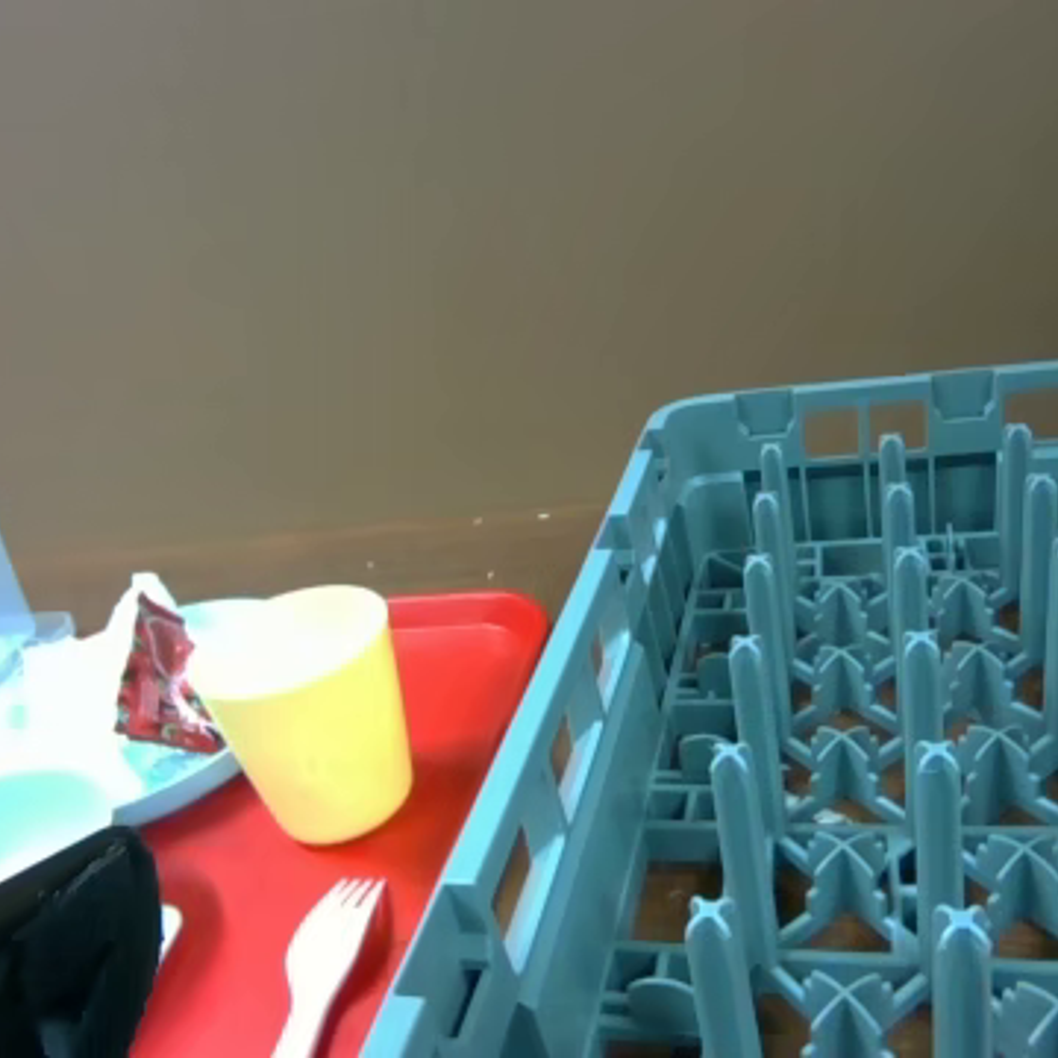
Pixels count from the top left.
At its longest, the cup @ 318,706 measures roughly 4.0 in.
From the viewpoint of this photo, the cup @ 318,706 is 13.5 in away.
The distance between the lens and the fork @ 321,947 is 12.6 in.
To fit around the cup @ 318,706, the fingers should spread 2.7 in.
